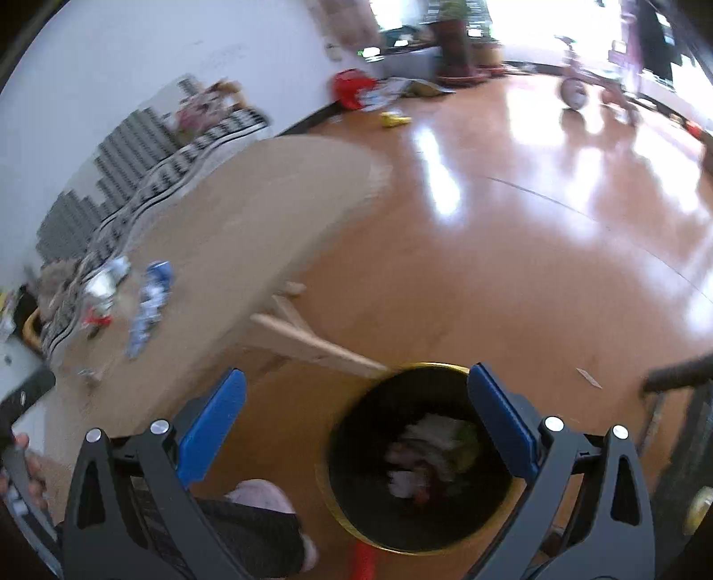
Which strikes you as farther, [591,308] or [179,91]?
[179,91]

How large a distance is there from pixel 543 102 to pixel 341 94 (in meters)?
1.554

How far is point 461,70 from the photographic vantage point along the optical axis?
5.011 feet

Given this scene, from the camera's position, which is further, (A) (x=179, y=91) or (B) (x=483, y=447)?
(A) (x=179, y=91)

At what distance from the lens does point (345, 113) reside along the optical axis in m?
1.914

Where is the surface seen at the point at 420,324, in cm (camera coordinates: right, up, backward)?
(15.4, -7.7, -66.8)

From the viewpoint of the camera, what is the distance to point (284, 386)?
69.3cm

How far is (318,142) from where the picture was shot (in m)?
0.390

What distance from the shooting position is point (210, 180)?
0.523 meters

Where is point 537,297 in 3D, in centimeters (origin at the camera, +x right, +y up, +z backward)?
(45.3, -1.2, -58.6)

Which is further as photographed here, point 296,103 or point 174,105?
point 296,103

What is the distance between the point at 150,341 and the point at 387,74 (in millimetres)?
2746

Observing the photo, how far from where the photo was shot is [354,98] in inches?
70.74

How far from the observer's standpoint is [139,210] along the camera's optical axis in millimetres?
819

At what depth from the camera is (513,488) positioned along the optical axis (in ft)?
0.750

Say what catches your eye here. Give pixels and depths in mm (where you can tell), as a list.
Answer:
- striped sofa [134,156]
- pale table leg [312,344]: 423 mm
- black gold-rimmed bin [428,366]: 326 mm
- glossy wooden floor [513,268]: 658 mm

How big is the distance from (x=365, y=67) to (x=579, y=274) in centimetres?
241.8

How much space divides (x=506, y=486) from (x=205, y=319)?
1.356 ft
